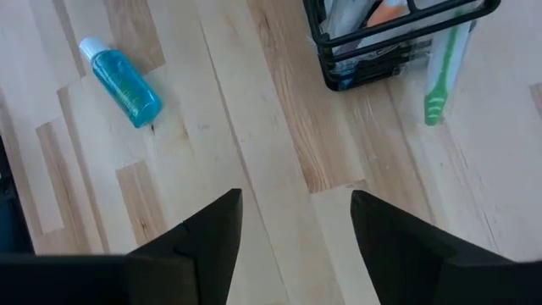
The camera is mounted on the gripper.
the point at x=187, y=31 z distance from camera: 24 centimeters
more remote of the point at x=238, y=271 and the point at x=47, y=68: The point at x=47, y=68
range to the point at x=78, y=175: 28 centimeters
